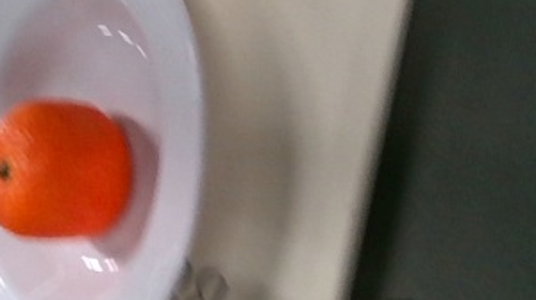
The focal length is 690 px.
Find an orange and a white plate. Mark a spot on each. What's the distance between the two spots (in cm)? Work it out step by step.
Orange: pixel (56, 159), depth: about 30.8 cm
White plate: pixel (88, 20), depth: about 38.0 cm
Difference in the image plane: about 6.8 cm
Depth difference = 38.0 - 30.8 = 7.2 cm
Distance = sqrt(difference in the image plane^2 + depth difference^2) = sqrt(6.8^2 + 7.2^2) = 9.9 cm
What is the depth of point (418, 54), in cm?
24.2
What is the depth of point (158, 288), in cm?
27.3
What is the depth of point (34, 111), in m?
0.320
